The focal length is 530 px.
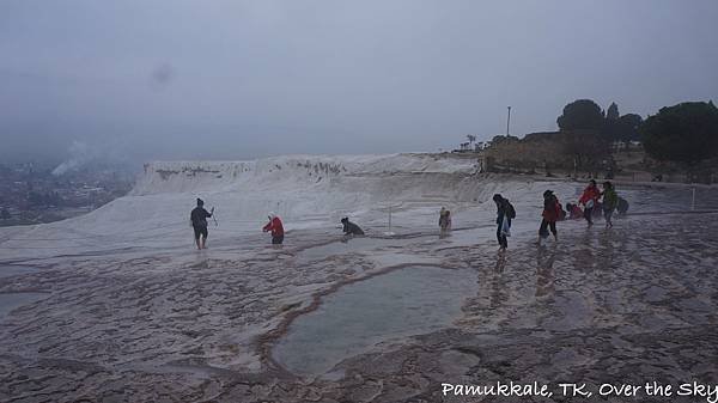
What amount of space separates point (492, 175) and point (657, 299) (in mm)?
28359

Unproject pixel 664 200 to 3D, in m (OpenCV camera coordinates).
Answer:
(13.54, -0.05, 23.42)

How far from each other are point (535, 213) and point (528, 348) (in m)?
17.6

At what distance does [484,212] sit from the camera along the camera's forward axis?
80.3 ft

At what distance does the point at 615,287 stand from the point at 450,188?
28.5 m

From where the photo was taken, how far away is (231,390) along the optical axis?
4652mm

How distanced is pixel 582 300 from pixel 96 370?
6.09 metres

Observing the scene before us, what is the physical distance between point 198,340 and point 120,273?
6056 mm

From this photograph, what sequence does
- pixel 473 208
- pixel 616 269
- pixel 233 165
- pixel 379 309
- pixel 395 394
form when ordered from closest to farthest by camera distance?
pixel 395 394 < pixel 379 309 < pixel 616 269 < pixel 473 208 < pixel 233 165

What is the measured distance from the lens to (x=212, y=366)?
5293 millimetres

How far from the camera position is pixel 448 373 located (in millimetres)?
4770

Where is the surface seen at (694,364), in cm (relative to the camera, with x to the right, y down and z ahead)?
(304, 147, 479)

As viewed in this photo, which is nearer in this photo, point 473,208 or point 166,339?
point 166,339

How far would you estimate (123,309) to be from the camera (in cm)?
806

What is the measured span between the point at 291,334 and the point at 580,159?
40731 millimetres

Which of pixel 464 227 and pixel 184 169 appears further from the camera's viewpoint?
pixel 184 169

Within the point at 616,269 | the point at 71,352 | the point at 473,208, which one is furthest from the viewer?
the point at 473,208

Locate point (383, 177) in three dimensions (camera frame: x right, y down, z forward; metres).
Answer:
(1.85, -1.81, 39.91)

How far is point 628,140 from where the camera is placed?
58062 mm

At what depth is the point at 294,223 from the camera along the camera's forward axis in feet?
90.9

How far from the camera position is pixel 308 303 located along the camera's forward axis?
24.9 ft

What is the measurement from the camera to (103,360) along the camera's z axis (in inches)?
224

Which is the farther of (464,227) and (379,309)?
(464,227)
